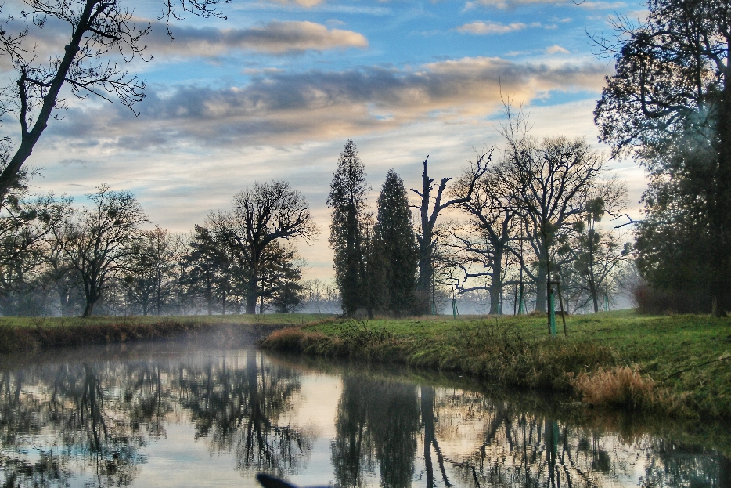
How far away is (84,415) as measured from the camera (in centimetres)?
1309

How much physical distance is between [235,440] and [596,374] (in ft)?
25.4

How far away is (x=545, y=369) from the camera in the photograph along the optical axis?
15538mm

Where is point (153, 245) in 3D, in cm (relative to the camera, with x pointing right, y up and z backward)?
(-2077, -16, -6403)

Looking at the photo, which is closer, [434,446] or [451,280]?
[434,446]

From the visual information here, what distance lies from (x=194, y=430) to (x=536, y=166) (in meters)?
35.7

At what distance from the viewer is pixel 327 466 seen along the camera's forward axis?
29.5ft

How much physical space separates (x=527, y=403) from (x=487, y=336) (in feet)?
18.2

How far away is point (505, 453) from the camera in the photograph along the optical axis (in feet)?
31.6

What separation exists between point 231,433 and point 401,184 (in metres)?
40.5

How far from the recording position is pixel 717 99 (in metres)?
19.4

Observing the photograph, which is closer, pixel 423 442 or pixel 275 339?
pixel 423 442

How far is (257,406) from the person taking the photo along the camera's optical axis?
1462 centimetres

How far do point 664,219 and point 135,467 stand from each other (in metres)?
21.0

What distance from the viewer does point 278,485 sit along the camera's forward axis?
239 cm

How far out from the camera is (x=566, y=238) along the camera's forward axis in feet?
115

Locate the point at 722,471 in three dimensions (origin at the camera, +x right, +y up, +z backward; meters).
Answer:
(4.51, -2.88, -8.31)

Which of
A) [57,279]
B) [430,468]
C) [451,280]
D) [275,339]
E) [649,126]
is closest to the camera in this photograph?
[430,468]

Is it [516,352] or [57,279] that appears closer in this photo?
[516,352]

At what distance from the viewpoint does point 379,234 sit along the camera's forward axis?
50.1m

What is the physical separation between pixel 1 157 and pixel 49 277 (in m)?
44.6

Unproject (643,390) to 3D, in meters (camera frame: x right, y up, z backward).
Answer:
(5.26, -2.77, -12.43)

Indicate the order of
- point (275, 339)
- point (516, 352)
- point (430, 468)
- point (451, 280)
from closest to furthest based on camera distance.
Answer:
point (430, 468)
point (516, 352)
point (275, 339)
point (451, 280)
